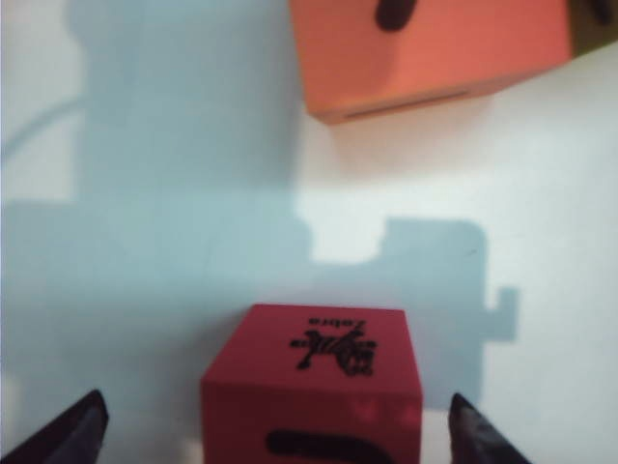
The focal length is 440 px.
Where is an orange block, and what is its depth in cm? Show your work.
Location: (458, 48)
Endpoints: (299, 61), (566, 61)
Span in pixels = 566 - 299 = 267 px
Real span ~ 4.9 cm
Distance = focal length * real span / span in pixels = 440 * 4.9 / 267 = 8.1 cm
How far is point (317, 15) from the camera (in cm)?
8.4
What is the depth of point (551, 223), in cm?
13.4
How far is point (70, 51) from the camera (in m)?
0.14
